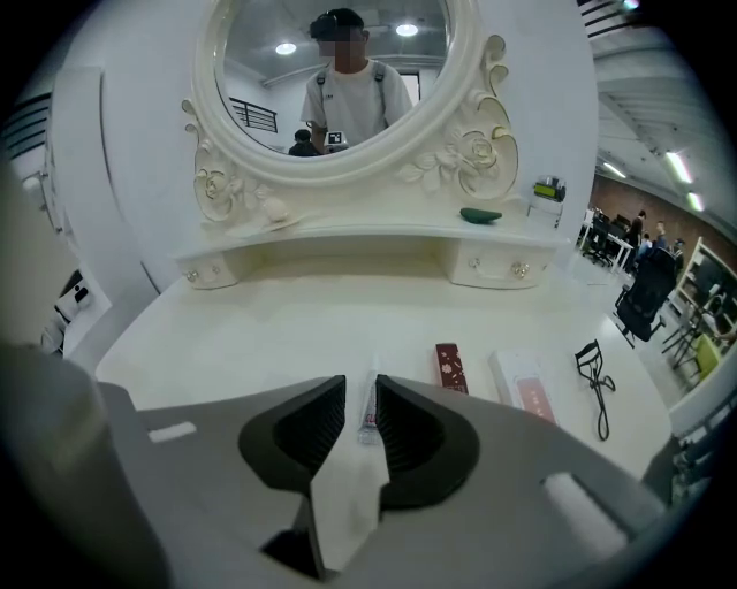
[INFO] the thin white tube located at (370, 408) depth value (centimeters): 12.0
[INFO] shallower of the spot at pixel (502, 321) and the dark red slim case located at (450, 365): dark red slim case located at (450, 365)
[INFO] closer to viewer the spot at pixel (496, 369) vs the spot at pixel (233, 221): spot at pixel (496, 369)
[INFO] the spot at pixel (503, 206) distance from the thin white tube located at (370, 408) (centimeters): 36.9
[INFO] farthest of the spot at pixel (503, 206) and the spot at pixel (203, 335): spot at pixel (503, 206)
[INFO] lens-to-spot at pixel (215, 304) distance (centimeters): 24.8
[INFO] real distance the spot at pixel (496, 369) to the dark red slim case located at (450, 365) (centimeters): 5.0
[INFO] sensor-to-spot at pixel (457, 295) distance (centimeters): 22.2
